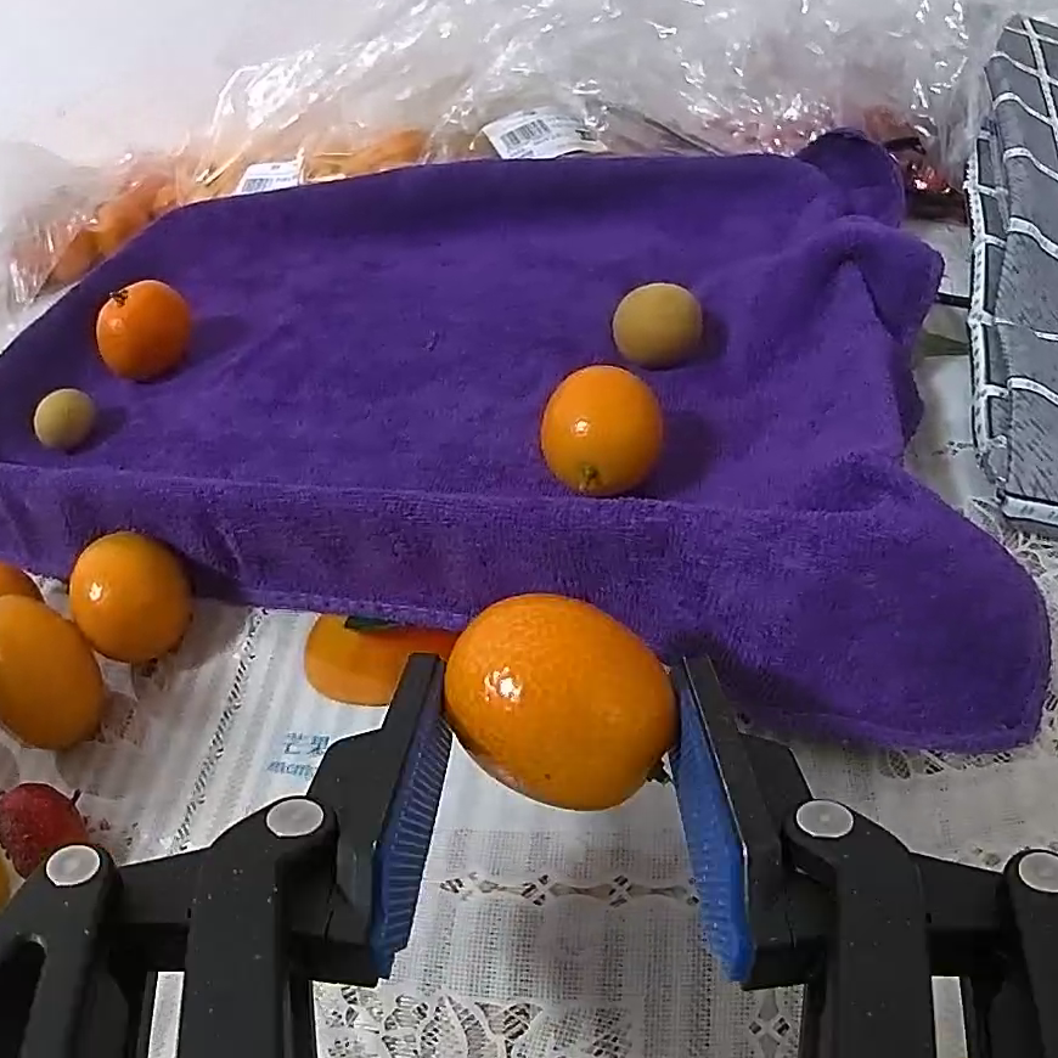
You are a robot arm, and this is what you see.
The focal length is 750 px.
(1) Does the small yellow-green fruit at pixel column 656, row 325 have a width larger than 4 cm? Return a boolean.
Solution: False
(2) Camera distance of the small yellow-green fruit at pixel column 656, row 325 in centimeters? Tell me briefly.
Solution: 22.1 cm, roughly.
